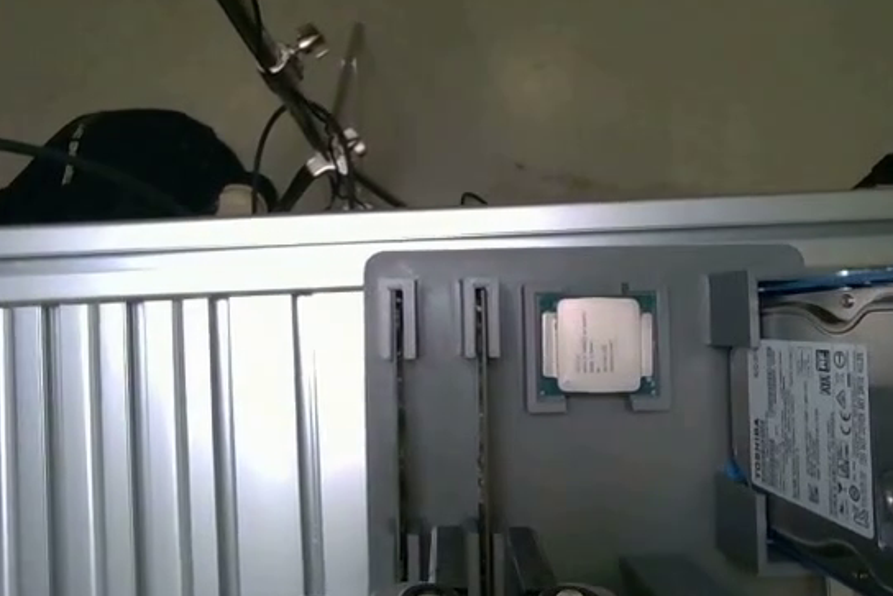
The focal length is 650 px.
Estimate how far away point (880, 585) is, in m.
0.200
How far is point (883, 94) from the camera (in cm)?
119.1
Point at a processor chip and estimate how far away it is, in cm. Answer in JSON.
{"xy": [598, 347], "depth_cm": 28.6}
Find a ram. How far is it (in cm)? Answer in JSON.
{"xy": [485, 429], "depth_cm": 29.2}
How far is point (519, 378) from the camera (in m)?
0.297
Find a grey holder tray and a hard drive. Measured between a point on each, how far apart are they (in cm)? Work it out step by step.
Grey holder tray: pixel (601, 511), depth: about 29.7 cm
Hard drive: pixel (839, 445), depth: about 21.7 cm
Difference in the image plane: about 7.7 cm
Depth difference = 29.7 - 21.7 = 8.0 cm
Straight-line distance = sqrt(difference in the image plane^2 + depth difference^2) = sqrt(7.7^2 + 8.0^2) = 11.1 cm
